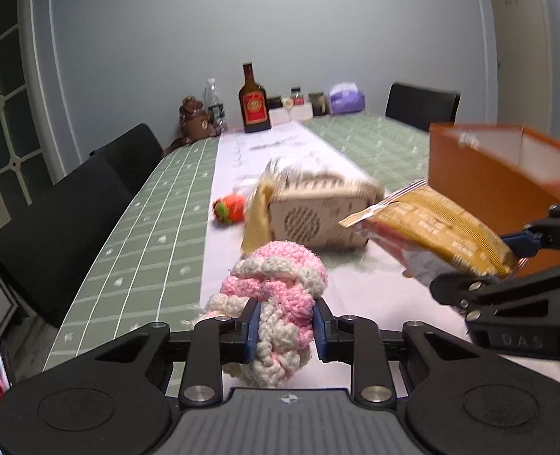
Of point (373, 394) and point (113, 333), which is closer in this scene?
point (373, 394)

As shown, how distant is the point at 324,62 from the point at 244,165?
0.709 metres

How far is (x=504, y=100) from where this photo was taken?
206.1 cm

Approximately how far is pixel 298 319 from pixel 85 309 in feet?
1.052

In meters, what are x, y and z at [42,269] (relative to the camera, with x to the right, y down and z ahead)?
(-0.334, 0.056, 0.323)

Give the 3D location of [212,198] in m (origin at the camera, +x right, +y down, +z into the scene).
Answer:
(-0.127, -0.055, 0.560)

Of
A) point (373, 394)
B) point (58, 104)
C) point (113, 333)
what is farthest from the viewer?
point (58, 104)

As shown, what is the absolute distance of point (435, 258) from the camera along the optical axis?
16.2 centimetres

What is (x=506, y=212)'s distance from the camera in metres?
0.250

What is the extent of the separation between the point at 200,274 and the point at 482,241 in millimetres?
303

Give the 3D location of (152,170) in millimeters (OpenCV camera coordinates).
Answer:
(-392, -177, 860)

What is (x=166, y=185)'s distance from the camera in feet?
2.225

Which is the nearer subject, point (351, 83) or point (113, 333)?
point (113, 333)

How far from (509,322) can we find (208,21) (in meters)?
1.258

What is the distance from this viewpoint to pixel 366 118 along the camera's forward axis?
101.4cm

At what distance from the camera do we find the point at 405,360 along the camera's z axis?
88mm

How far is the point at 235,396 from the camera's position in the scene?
0.194 ft

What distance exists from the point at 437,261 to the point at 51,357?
389 millimetres

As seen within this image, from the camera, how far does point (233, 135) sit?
3.462ft

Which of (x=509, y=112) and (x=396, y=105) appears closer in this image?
(x=396, y=105)

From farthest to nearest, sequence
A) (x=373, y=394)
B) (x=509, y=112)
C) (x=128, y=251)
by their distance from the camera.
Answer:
(x=509, y=112)
(x=128, y=251)
(x=373, y=394)

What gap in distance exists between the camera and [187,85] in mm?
1060

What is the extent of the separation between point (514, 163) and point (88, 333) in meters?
0.697
